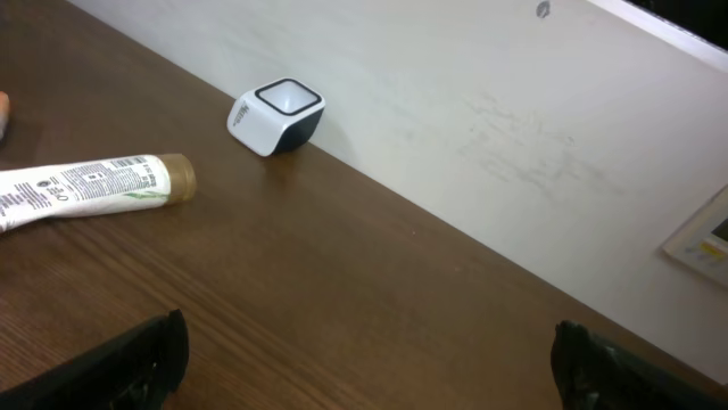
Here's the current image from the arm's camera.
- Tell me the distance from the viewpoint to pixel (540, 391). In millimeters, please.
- About 385 mm from the camera.
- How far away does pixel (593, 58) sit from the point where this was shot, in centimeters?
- Depth: 49.7 cm.
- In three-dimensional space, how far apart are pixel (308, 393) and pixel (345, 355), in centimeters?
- Roughly 5.0 cm in a straight line.
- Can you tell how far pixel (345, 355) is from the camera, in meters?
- It's about 0.310 m away.
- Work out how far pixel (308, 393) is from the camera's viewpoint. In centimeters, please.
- The camera is 26.7 cm from pixel (308, 393).
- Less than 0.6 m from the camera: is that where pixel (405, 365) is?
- yes
